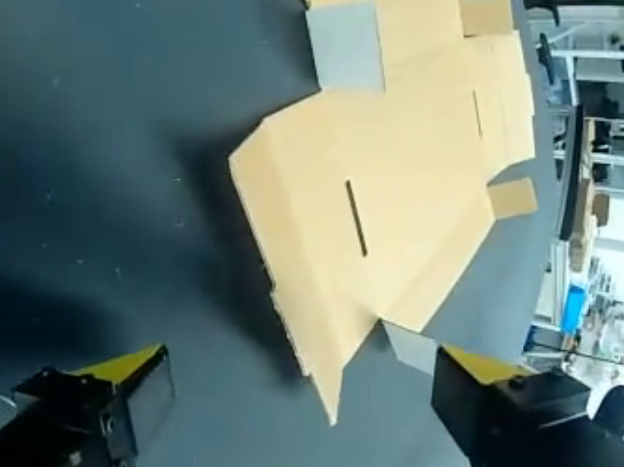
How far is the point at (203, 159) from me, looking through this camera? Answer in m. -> 0.134 m.
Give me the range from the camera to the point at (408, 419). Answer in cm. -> 31.1 cm.
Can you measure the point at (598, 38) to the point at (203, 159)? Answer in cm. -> 338.9 cm.
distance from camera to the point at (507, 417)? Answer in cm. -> 7.7 cm.
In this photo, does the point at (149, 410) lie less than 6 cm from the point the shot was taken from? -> Nope.
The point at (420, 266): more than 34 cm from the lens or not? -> Nope.
